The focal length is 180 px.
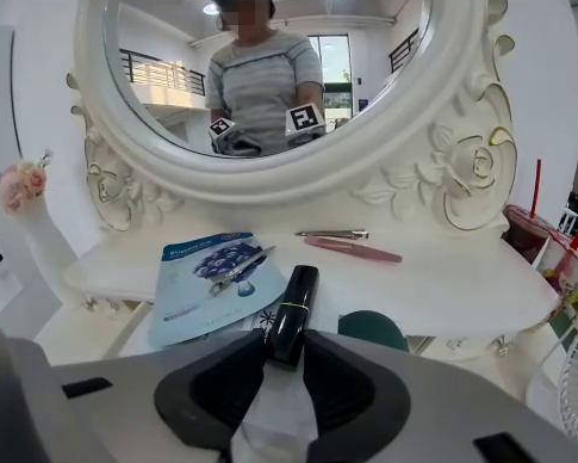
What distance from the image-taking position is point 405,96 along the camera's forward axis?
0.129 m

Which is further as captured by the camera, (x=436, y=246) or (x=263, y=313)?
(x=436, y=246)

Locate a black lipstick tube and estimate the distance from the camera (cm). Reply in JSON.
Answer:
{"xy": [292, 306], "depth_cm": 11.8}

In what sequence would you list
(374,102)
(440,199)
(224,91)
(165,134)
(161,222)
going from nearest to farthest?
1. (374,102)
2. (440,199)
3. (165,134)
4. (161,222)
5. (224,91)

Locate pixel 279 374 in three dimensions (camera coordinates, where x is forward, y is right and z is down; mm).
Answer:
(100, -6, 96)

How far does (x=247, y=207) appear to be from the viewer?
0.711 ft

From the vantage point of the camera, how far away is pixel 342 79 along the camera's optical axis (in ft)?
9.619

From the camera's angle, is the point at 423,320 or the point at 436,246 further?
the point at 436,246

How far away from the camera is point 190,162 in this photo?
0.618ft

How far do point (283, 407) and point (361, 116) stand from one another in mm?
233

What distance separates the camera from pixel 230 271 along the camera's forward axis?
161 mm

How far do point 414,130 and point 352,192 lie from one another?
0.291ft

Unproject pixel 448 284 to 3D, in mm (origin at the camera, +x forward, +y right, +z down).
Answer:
(137, 155, 49)

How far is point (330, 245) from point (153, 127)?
288 millimetres

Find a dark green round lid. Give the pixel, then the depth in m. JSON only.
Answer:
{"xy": [373, 327], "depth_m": 0.102}

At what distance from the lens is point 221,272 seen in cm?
16.0

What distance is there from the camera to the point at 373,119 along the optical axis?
0.146 m

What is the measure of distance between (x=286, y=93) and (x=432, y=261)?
72.5 centimetres

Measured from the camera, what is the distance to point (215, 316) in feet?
0.387

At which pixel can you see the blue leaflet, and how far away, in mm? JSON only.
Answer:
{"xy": [216, 276], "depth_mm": 156}

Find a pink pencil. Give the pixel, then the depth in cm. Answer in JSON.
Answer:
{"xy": [352, 248], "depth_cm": 18.4}
